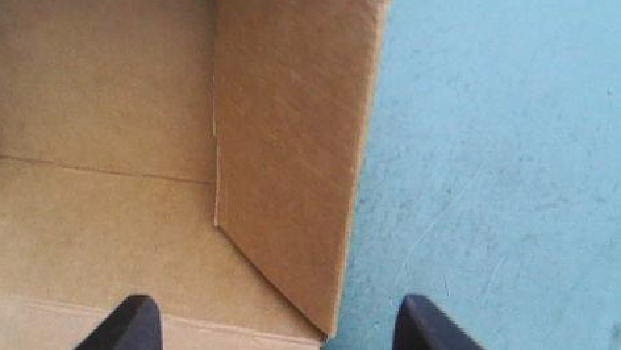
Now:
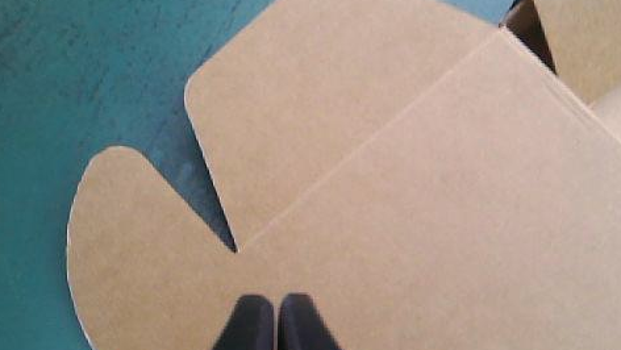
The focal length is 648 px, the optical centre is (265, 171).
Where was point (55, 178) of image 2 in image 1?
hidden
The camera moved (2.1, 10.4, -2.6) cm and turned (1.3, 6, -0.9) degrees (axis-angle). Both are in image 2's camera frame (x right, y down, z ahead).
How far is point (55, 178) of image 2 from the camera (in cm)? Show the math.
In image 1: hidden, so can't triangulate
Depth ≈ 39.6 cm
